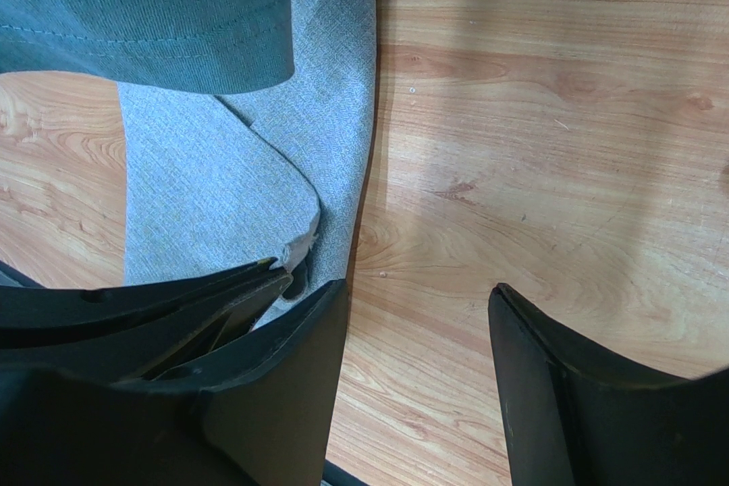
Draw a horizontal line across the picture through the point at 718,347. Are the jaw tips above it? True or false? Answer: true
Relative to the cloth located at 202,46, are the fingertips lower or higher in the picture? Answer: lower
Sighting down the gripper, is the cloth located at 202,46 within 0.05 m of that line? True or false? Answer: false
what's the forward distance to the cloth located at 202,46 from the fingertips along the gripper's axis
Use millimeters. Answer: 45 mm
